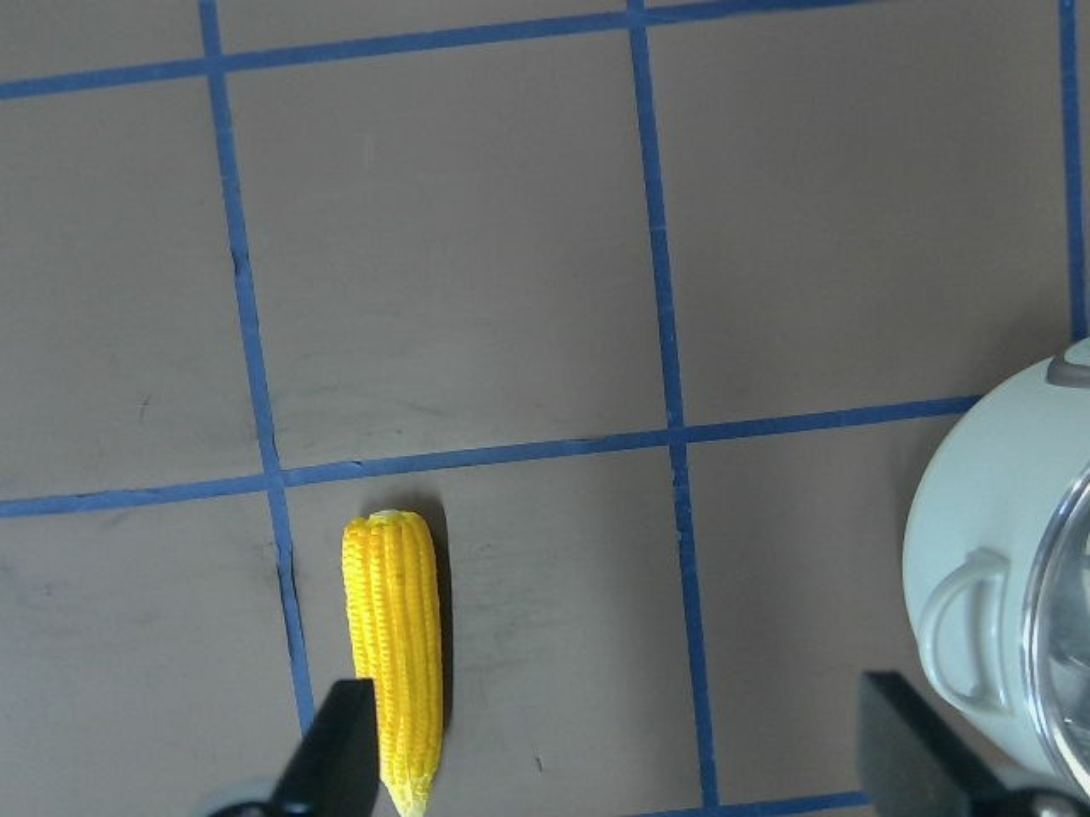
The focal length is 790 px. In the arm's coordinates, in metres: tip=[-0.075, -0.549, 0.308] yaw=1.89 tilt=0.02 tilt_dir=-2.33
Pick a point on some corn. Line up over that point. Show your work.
Corn: pixel (387, 554)
Where the gripper would land: (576, 463)
Gap right in the picture: about -0.102 m
Gap up in the picture: about -0.041 m
Picture right, in the arm's axes = (cos(yaw), sin(yaw)) = (cos(1.89), sin(1.89)) = (-0.314, 0.949)
Picture up, in the arm's axes = (-sin(yaw), cos(yaw)) = (-0.949, -0.314)
Move = gap right * picture right + gap up * picture up = -0.102 * (-0.314, 0.949) + (-0.041) * (-0.949, -0.314) = (0.071, -0.084) m
New position = tip + move = (-0.075, -0.549) + (0.071, -0.084) = (-0.004, -0.633) m
Distance to move = sqrt(0.071^2 + (-0.084)^2) = 0.110 m
Lined up before the move (within 0.02 m)? 0.110 >= 0.02, so no
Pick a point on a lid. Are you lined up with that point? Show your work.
Lid: pixel (1046, 685)
Where the gripper would land: (576, 463)
Gap right in the picture: about 0.199 m
Gap up in the picture: about -0.076 m
Picture right, in the arm's axes = (cos(yaw), sin(yaw)) = (cos(1.89), sin(1.89)) = (-0.314, 0.949)
Picture up, in the arm's axes = (-sin(yaw), cos(yaw)) = (-0.949, -0.314)
Move = gap right * picture right + gap up * picture up = 0.199 * (-0.314, 0.949) + (-0.076) * (-0.949, -0.314) = (0.010, 0.213) m
New position = tip + move = (-0.075, -0.549) + (0.010, 0.213) = (-0.065, -0.336) m
Distance to move = sqrt(0.010^2 + 0.213^2) = 0.213 m
Lined up (within 0.02 m)? 0.213 >= 0.02, so no
